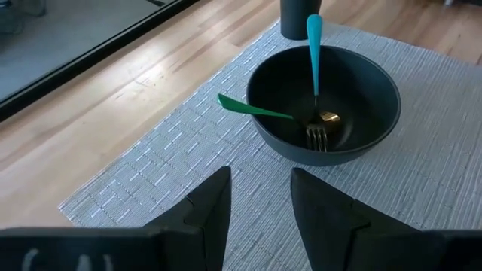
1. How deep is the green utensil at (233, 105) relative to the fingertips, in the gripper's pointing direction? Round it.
12 cm
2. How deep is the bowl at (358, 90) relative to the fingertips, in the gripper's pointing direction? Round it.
19 cm
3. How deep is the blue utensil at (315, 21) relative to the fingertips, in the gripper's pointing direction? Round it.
21 cm
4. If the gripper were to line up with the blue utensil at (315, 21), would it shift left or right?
right
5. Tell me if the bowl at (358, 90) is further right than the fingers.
yes
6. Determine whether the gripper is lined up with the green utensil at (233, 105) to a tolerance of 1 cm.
no
